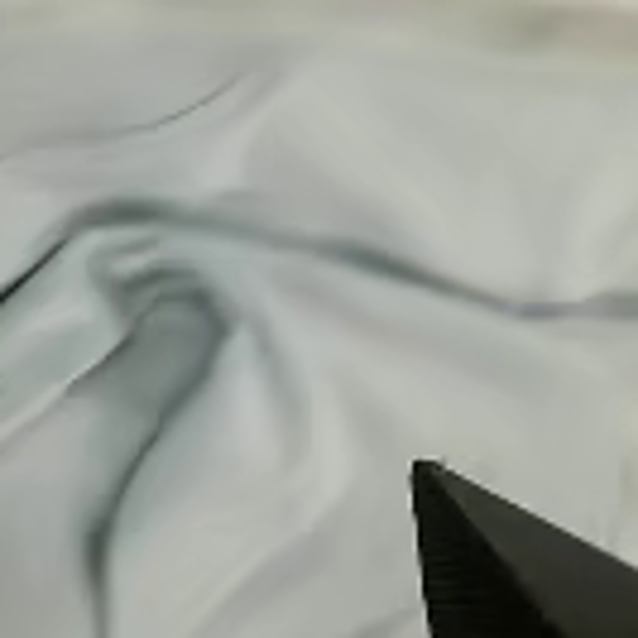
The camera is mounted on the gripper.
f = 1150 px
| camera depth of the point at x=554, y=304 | 334mm |
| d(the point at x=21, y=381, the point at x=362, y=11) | 110mm |
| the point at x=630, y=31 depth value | 303mm |
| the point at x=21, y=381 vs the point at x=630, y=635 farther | the point at x=21, y=381 |
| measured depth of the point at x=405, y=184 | 284mm |
